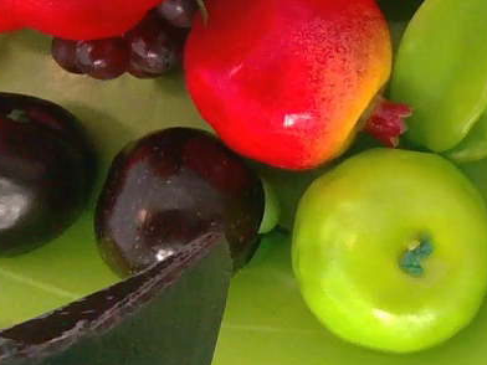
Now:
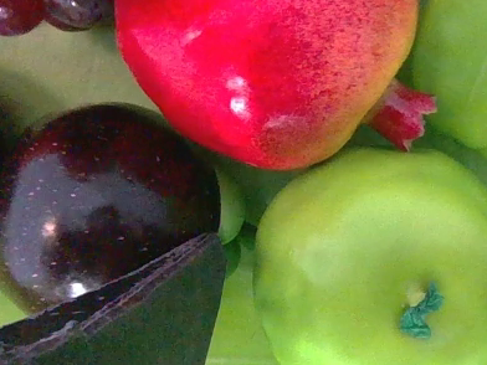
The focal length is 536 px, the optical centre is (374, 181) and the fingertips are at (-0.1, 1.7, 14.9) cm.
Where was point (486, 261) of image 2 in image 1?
[467, 222]
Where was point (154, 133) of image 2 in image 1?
[213, 146]
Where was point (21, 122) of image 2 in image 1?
[107, 148]
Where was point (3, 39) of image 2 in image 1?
[98, 84]
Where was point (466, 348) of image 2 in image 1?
[451, 287]
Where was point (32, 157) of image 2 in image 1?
[125, 161]
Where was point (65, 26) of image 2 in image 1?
[142, 74]
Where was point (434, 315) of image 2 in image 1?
[426, 259]
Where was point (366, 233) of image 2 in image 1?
[376, 198]
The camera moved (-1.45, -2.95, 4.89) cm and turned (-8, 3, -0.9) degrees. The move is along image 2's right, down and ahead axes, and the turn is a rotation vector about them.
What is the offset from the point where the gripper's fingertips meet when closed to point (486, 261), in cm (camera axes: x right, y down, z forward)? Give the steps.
In image 1: (467, 222)
Lens distortion: small
Without the rotation = (467, 222) rotated by (8, -3, 0.9) degrees = (438, 148)
Disparity in y = 148 - 261 = -113 px
Pixels from centre = 148 - 181 = -33 px
Depth = (focal length * move down - pixels from centre * move ahead) / disparity = (536 * (-2.95) - (-33) * 4.89) / (-113) = (-1581.2 - (-161.37)) / (-113) = -1419.83 / (-113) = 12.6 cm
Right of the camera = (x - centre x) * depth / focal length = (486 - 374) * 12.6 / 536 = 2.6 cm
Down from the camera = (y - centre y) * depth / focal length = (261 - 181) * 12.6 / 536 = 1.9 cm
From the fingertips = (right, down, depth) - fingertips = (2.6, 1.9, 12.6) - (-0.1, 1.7, 14.9) = (2.7, 0.2, -2.3) cm
Between the fingers? maybe
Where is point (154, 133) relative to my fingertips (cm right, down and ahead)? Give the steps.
In image 1: (213, 146)
Lens distortion: small
Without the rotation = (213, 146) rotated by (8, -3, 0.9) degrees = (180, 65)
Disparity in y = 65 - 133 = -68 px
Pixels from centre = 65 - 181 = -116 px
Depth = (focal length * move down - pixels from centre * move ahead) / disparity = (536 * (-2.95) - (-116) * 4.89) / (-68) = (-1581.2 - (-567.24)) / (-68) = -1013.96 / (-68) = 14.9 cm
Right of the camera = (x - centre x) * depth / focal length = (154 - 374) * 14.9 / 536 = -6.1 cm
Down from the camera = (y - centre y) * depth / focal length = (133 - 181) * 14.9 / 536 = -1.3 cm
From the fingertips = (right, down, depth) - fingertips = (-6.1, -1.3, 14.9) - (-0.1, 1.7, 14.9) = (-6.0, -3.0, 0.0) cm
Between the fingers? no
